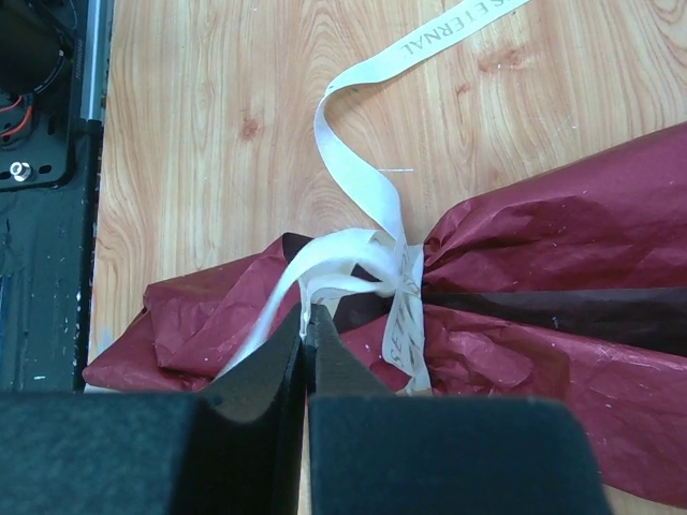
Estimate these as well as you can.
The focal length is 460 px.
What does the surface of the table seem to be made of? Light wood or wood-look laminate
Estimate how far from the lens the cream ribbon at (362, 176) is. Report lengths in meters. The cream ribbon at (362, 176) sits 0.287 m from the camera.
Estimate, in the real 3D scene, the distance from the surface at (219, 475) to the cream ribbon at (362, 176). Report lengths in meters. A straight line from the surface at (219, 475) to the cream ribbon at (362, 176) would be 0.255 m long.
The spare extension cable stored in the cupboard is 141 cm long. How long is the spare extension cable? 141 cm
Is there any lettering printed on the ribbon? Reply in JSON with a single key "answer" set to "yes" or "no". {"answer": "yes"}
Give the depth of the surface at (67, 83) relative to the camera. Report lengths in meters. The surface at (67, 83) has a depth from the camera of 0.338 m.
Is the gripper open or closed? Closed
